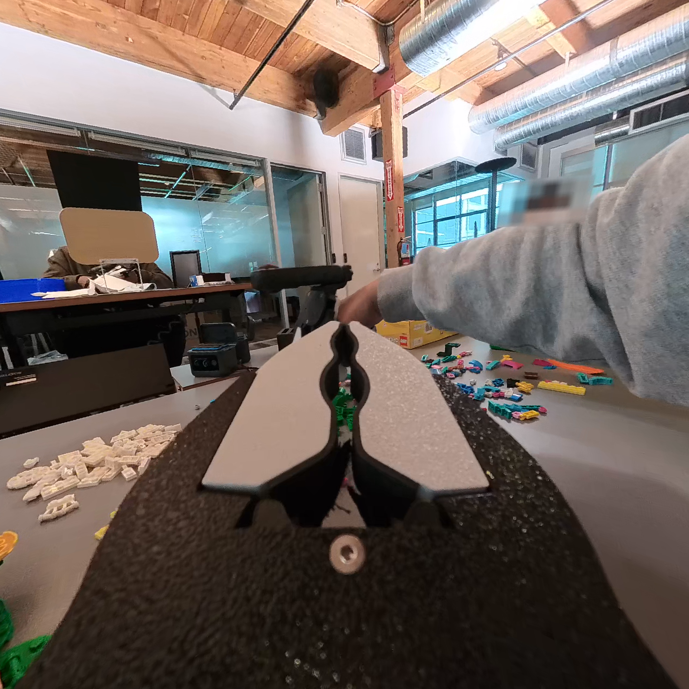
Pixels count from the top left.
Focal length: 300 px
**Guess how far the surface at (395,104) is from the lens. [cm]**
The camera is 349.2 centimeters from the surface at (395,104).

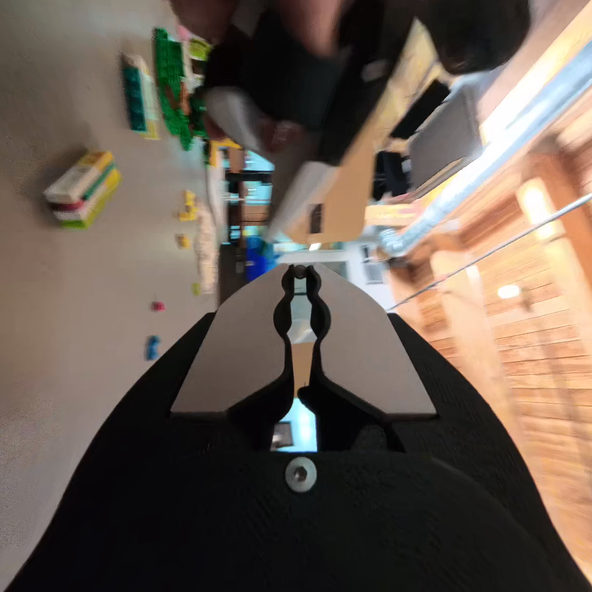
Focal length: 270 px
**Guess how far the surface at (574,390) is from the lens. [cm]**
The camera is 230.9 centimeters from the surface at (574,390).

